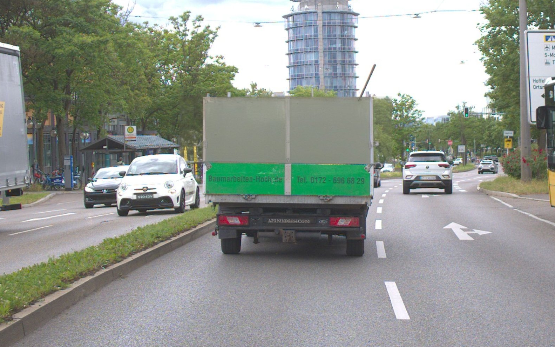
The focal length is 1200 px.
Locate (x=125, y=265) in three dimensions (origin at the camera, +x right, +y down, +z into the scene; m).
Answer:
(-1.76, 1.06, 13.93)

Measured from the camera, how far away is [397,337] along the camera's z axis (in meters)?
9.71

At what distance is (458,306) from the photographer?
38.3 feet

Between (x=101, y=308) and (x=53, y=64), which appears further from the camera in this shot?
(x=53, y=64)

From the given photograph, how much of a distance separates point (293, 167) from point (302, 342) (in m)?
5.49

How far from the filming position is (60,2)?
6247cm

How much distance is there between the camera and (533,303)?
11956mm

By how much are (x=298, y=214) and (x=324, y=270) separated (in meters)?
1.00

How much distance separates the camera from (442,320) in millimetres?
10824

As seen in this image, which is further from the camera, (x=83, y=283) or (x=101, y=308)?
(x=83, y=283)

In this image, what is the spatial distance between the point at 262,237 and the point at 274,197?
4.76 feet

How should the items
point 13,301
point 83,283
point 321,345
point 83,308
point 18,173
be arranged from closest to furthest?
point 321,345 < point 13,301 < point 83,308 < point 83,283 < point 18,173

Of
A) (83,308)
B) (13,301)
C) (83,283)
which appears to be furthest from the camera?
(83,283)

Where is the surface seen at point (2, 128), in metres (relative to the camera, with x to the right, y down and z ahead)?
(-5.30, -0.86, 23.17)

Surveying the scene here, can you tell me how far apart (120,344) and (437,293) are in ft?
14.5

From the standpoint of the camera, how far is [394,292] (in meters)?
12.6

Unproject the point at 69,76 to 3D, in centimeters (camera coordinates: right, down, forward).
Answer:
(-1120, -517, 6465)

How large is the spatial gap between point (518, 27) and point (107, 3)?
25.3m

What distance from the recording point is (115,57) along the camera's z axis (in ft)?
214

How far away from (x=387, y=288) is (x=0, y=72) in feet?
41.3

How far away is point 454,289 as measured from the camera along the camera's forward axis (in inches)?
514

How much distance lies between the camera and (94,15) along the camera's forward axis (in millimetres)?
62010

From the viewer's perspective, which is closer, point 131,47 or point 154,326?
point 154,326
